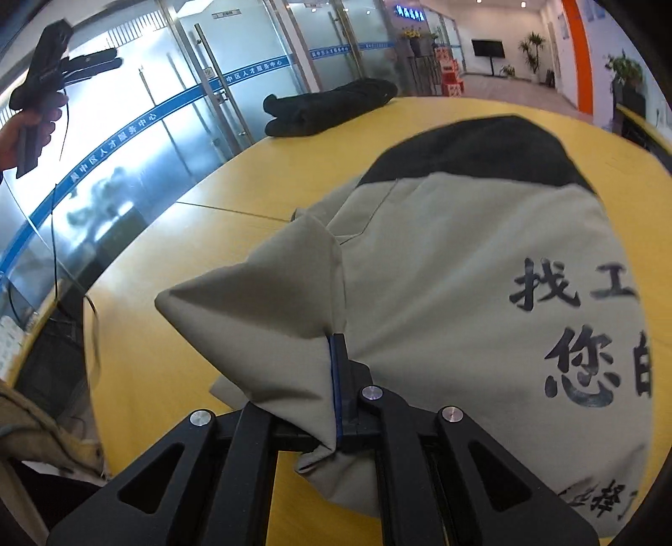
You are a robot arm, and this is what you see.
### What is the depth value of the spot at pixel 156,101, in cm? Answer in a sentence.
The camera sees the spot at pixel 156,101 at a depth of 118.3 cm.

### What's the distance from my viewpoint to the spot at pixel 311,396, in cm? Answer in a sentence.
The range from the camera to the spot at pixel 311,396 is 8.1 cm.

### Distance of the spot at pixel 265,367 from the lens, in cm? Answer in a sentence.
The camera is separated from the spot at pixel 265,367 by 8.0 cm.

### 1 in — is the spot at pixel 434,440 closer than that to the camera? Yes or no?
No

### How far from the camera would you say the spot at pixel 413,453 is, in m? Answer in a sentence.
Along the camera's viewing axis, the spot at pixel 413,453 is 0.053 m out.

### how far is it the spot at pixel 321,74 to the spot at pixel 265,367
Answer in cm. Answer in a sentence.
The segment joining the spot at pixel 321,74 and the spot at pixel 265,367 has a length of 301.9 cm.

